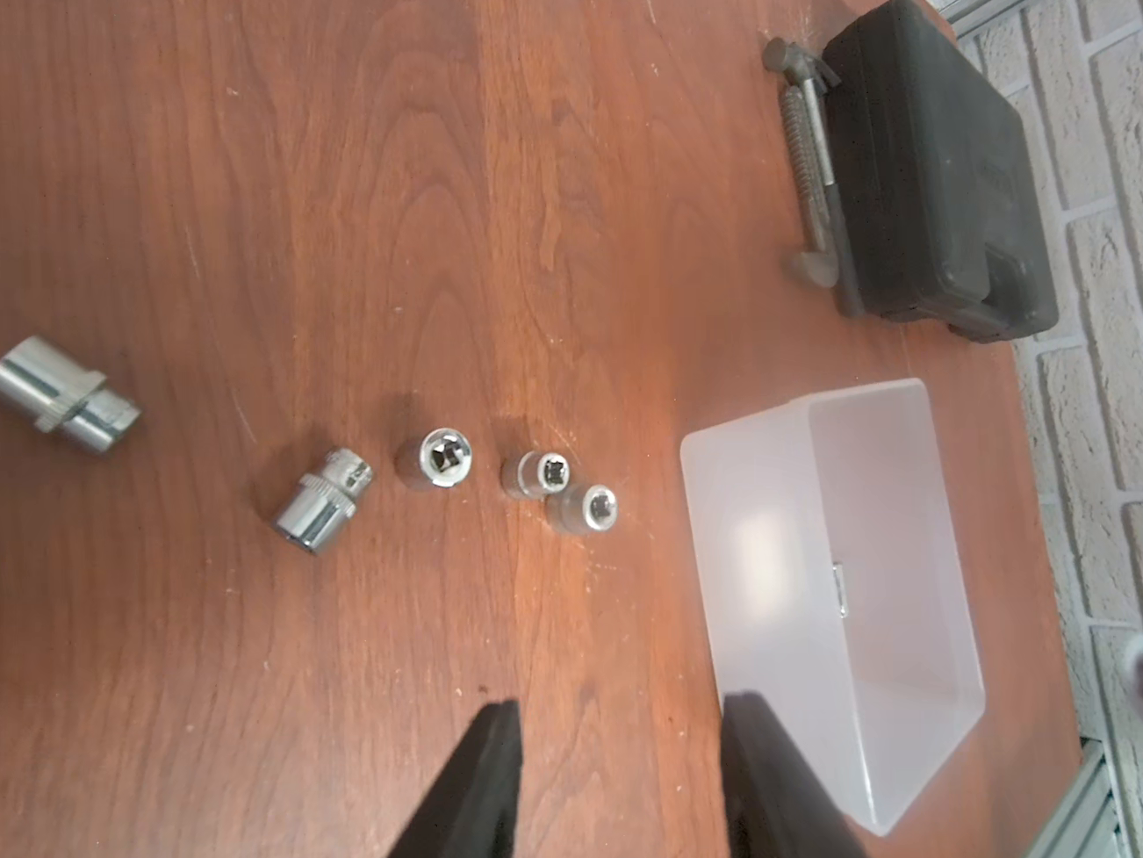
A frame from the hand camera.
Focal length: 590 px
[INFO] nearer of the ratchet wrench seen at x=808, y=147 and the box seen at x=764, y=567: The box
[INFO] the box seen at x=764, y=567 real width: 12 centimeters
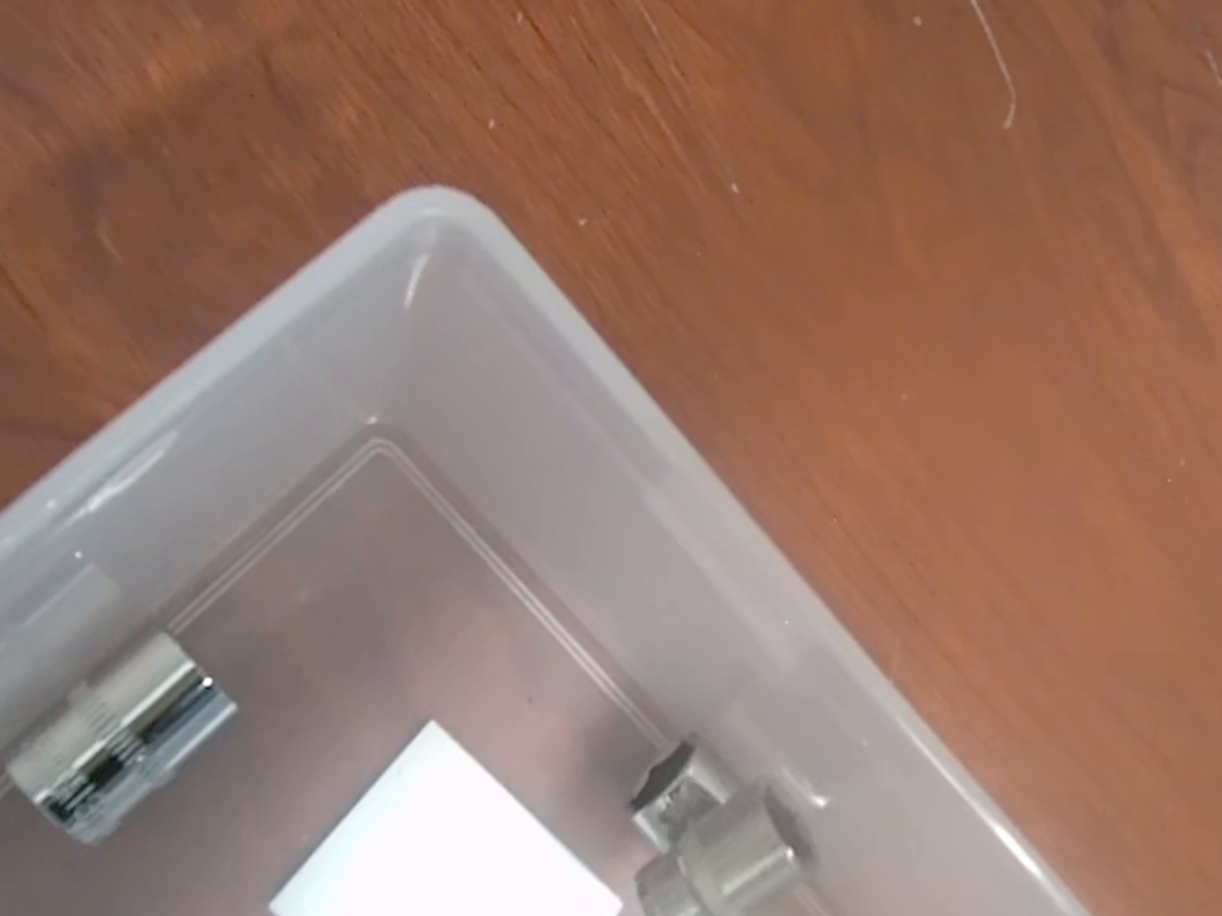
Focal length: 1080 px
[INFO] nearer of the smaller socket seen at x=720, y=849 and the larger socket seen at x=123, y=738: The larger socket
